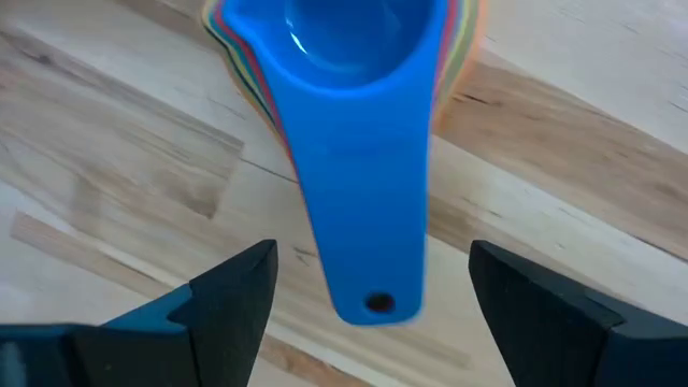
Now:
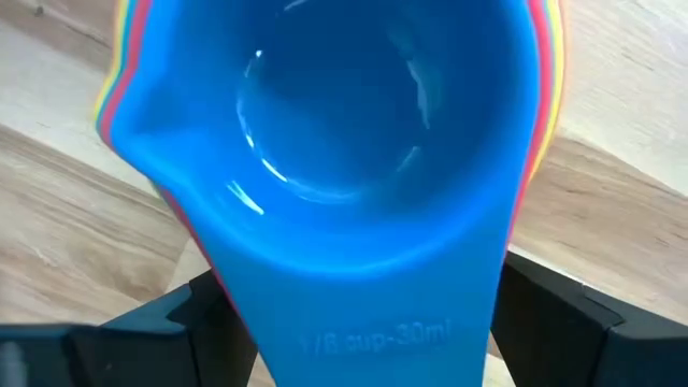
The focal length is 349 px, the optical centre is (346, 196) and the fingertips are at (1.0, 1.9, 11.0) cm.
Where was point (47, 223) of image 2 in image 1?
[137, 151]
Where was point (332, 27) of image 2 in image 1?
out of view
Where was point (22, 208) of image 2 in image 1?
[119, 140]
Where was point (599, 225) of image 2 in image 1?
[555, 145]
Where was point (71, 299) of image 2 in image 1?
[146, 211]
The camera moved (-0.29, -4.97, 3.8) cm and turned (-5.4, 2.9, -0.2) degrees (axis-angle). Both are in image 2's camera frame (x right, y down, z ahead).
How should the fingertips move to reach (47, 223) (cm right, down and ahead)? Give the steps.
Match in image 1: (137, 151)
Lens distortion: small
Without the rotation = (137, 151) rotated by (5.4, -2.9, 0.2) degrees = (109, 114)
Disparity in y = 114 - 223 = -109 px
Pixels from centre = 114 - 196 = -82 px
Depth = (focal length · move down - pixels from centre · move ahead) / disparity = (349 · (-4.97) - (-82) · 3.8) / (-109) = (-1734.53 - (-311.6)) / (-109) = -1422.93 / (-109) = 13.1 cm
Right of the camera ≈ -11.4 cm
Down from the camera ≈ 1.0 cm
Offset = (right, down, depth) - fingertips = (-11.4, 1.0, 13.1) - (1.0, 1.9, 11.0) = (-12.4, -0.9, 2.1) cm
If I closed now, would that point be between the fingertips? no
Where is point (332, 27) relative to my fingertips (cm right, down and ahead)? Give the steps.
Match in image 1: out of view, so can't triangulate
Estimated depth ≈ 10.1 cm
Right of the camera = (x - centre x) · depth / focal length = (332 - 346) · 10.1 / 349 = -0.4 cm
Down from the camera = (y - centre y) · depth / focal length = (27 - 196) · 10.1 / 349 = -4.9 cm
Offset = (right, down, depth) - fingertips = (-0.4, -4.9, 10.1) - (1.0, 1.9, 11.0) = (-1.4, -6.8, -0.9) cm
If I closed now, would that point be between the fingertips? no
